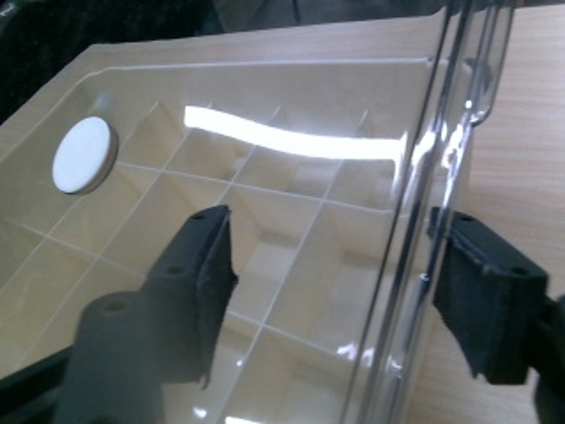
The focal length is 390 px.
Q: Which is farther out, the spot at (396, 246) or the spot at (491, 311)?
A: spot at (396, 246)
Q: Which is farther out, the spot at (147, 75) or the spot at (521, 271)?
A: spot at (147, 75)
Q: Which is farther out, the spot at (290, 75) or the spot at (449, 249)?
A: spot at (290, 75)
